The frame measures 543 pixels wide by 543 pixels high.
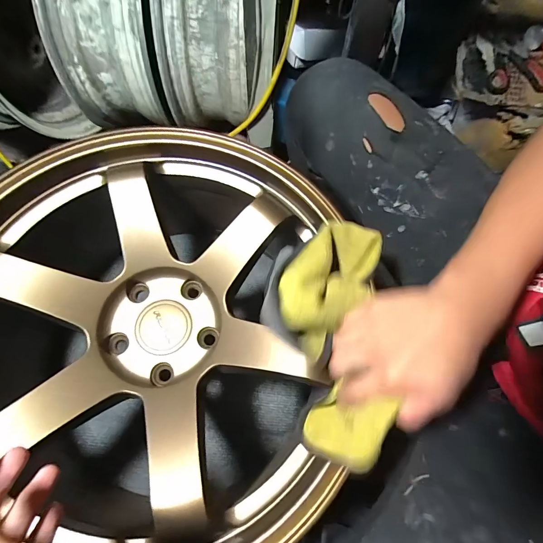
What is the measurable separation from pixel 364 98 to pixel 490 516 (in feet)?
1.360

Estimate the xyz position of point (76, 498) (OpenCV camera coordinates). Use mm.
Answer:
(-311, 363, 522)

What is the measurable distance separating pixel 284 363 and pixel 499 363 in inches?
9.26

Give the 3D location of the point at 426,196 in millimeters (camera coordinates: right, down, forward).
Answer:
(187, -91, 395)

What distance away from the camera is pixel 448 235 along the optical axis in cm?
40.7

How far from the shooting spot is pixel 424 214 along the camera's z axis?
404 mm

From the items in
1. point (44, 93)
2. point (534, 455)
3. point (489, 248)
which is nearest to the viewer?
point (489, 248)

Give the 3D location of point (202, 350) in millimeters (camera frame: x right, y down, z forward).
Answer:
(-84, 96, 397)

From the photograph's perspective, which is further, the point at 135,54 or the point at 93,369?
the point at 135,54

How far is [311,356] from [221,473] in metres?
0.348

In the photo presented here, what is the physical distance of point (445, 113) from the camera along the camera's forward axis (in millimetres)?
826

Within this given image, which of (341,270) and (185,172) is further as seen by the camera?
(185,172)

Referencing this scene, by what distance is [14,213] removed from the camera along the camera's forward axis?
1.304ft

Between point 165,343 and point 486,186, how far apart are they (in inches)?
16.98

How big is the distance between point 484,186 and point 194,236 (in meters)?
0.489

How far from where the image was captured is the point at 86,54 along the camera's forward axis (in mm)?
597

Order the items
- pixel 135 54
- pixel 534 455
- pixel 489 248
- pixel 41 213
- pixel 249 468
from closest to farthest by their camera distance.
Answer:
pixel 489 248 → pixel 534 455 → pixel 41 213 → pixel 249 468 → pixel 135 54

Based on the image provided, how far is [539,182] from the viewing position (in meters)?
0.277

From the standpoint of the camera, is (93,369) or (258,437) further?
(258,437)

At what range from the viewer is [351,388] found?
300mm

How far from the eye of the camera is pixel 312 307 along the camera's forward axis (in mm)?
296

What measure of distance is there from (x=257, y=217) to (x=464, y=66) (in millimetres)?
588

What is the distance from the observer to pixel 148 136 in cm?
42.0
